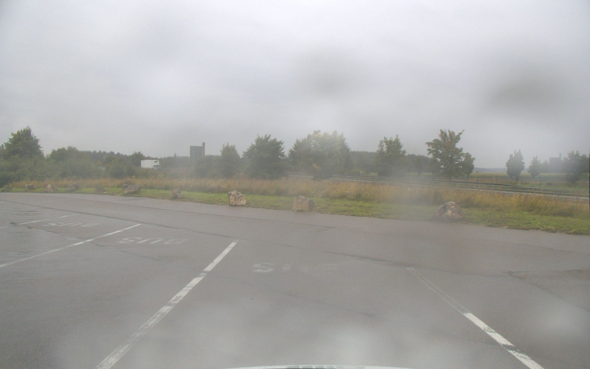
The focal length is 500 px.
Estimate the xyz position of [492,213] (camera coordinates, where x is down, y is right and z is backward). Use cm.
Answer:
(102, 640, -1650)

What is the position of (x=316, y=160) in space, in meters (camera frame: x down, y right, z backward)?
(-2.23, 1.96, -56.81)

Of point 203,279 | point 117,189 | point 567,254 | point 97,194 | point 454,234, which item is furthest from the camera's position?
point 117,189

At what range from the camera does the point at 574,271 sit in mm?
8203

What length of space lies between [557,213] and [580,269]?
824 centimetres

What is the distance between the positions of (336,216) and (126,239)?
7.93 meters

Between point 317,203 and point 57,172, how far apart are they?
2425 inches

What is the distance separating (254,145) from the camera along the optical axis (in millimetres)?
75428

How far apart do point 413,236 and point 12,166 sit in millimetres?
77858

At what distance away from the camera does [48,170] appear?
71.6 m

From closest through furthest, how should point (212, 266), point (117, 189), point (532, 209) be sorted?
point (212, 266)
point (532, 209)
point (117, 189)

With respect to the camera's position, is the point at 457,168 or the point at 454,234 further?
the point at 457,168

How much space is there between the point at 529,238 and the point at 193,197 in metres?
19.3

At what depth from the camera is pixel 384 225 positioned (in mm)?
15420

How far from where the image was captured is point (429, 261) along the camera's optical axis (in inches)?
364

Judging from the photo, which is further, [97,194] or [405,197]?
[97,194]

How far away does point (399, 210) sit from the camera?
18434 millimetres

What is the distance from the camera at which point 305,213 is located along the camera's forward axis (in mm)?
19416

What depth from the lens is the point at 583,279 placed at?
25.2 ft

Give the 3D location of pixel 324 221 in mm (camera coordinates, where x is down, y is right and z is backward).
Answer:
(1266, 820, -16447)

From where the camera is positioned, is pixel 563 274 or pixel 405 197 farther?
pixel 405 197

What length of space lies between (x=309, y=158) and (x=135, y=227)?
4261cm

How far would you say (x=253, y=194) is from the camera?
2673 cm
